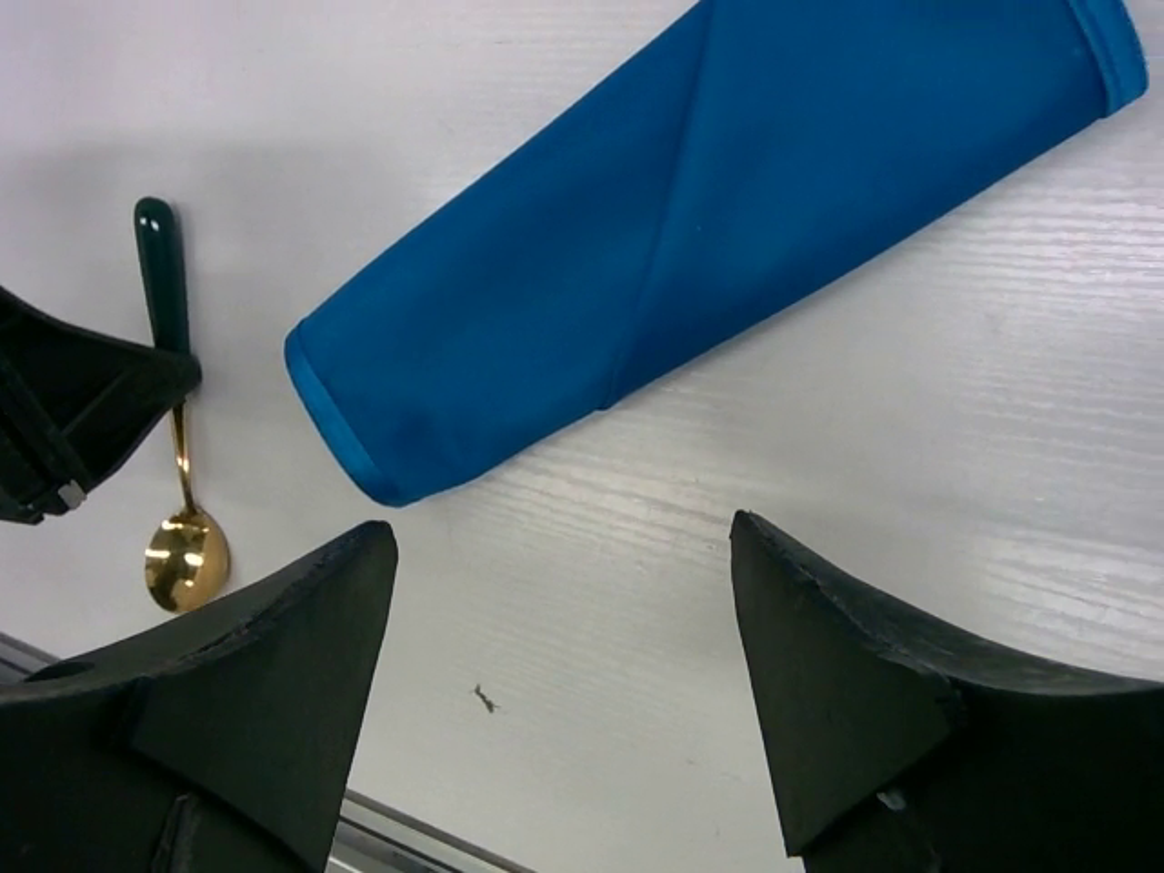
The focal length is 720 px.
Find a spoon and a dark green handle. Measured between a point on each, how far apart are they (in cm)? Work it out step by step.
Spoon: at (188, 555), depth ≈ 32.3 cm
Dark green handle: at (155, 222), depth ≈ 29.6 cm
Gap across the image ≈ 14.3 cm
Depth gap = 32.3 - 29.6 = 2.7 cm
Total distance = √(gap across the image² + depth gap²) = √(14.3² + 2.7²) = 14.6 cm
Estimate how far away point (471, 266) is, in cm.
22.9
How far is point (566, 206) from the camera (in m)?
0.218
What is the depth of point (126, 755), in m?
0.064
